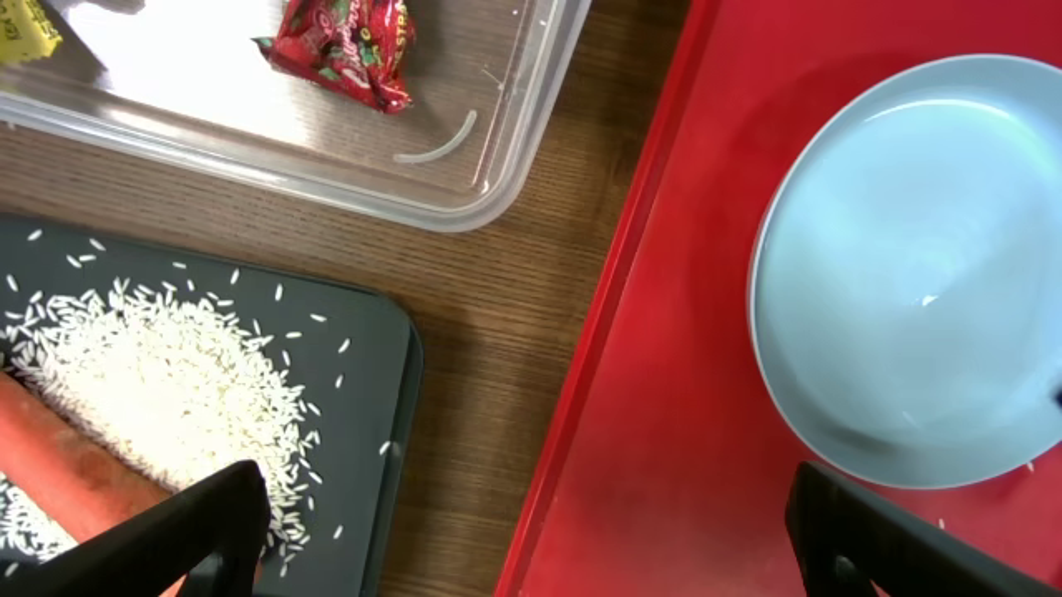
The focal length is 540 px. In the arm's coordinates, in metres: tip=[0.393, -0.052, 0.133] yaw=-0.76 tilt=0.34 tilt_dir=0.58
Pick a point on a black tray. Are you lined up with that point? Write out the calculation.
Black tray: at (390, 359)
Where the gripper would land: (503, 334)
Gap right in the picture ~ -0.049 m
Gap up in the picture ~ -0.009 m
Picture right, in the arm's axes = (cos(yaw), sin(yaw)) = (cos(-0.76), sin(-0.76)) = (0.725, -0.689)
Picture up, in the arm's axes = (-sin(yaw), cos(yaw)) = (0.689, 0.725)
Move = gap right * picture right + gap up * picture up = -0.049 * (0.725, -0.689) + (-0.009) * (0.689, 0.725) = (-0.042, 0.027) m
Target = tip + move = (0.393, -0.052) + (-0.042, 0.027) = (0.351, -0.025) m
Length of the move = sqrt((-0.042)**2 + 0.027**2) = 0.050 m
Lined up (within 0.02 m)? 0.050 >= 0.02, so no
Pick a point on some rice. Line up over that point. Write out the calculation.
Rice: at (166, 382)
Where the gripper would land: (503, 334)
Gap right in the picture ~ -0.141 m
Gap up in the picture ~ -0.018 m
Picture right, in the arm's axes = (cos(yaw), sin(yaw)) = (cos(-0.76), sin(-0.76)) = (0.725, -0.689)
Picture up, in the arm's axes = (-sin(yaw), cos(yaw)) = (0.689, 0.725)
Move = gap right * picture right + gap up * picture up = -0.141 * (0.725, -0.689) + (-0.018) * (0.689, 0.725) = (-0.115, 0.084) m
Target = tip + move = (0.393, -0.052) + (-0.115, 0.084) = (0.278, 0.032) m
Length of the move = sqrt((-0.115)**2 + 0.084**2) = 0.142 m
Lined up before the move (within 0.02 m)? 0.142 >= 0.02, so no
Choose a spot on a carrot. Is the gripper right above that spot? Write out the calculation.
Carrot: at (68, 456)
Where the gripper would land: (503, 334)
Gap right in the picture ~ -0.172 m
Gap up in the picture ~ -0.043 m
Picture right, in the arm's axes = (cos(yaw), sin(yaw)) = (cos(-0.76), sin(-0.76)) = (0.725, -0.689)
Picture up, in the arm's axes = (-sin(yaw), cos(yaw)) = (0.689, 0.725)
Move = gap right * picture right + gap up * picture up = -0.172 * (0.725, -0.689) + (-0.043) * (0.689, 0.725) = (-0.154, 0.087) m
Target = tip + move = (0.393, -0.052) + (-0.154, 0.087) = (0.239, 0.035) m
Length of the move = sqrt((-0.154)**2 + 0.087**2) = 0.177 m
Lined up (within 0.02 m)? 0.177 >= 0.02, so no
